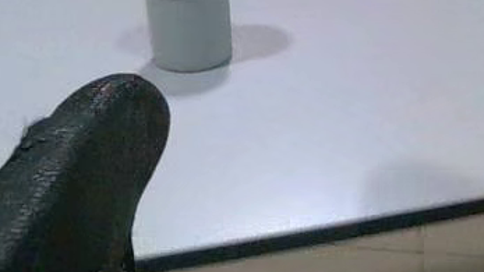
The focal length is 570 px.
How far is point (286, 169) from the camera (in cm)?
37.7
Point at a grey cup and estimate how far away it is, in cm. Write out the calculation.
Position in the image: (188, 18)
Edges: (148, 22), (230, 17)
Size in pixels = √((230 - 148)² + (22 - 17)²) = 82 px
Physical size ≈ 6.8 cm
Depth = focal length · physical size / size in pixels = 570 · 6.8 / 82 = 47.3 cm
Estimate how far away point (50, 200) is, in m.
0.063
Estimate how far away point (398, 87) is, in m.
0.475
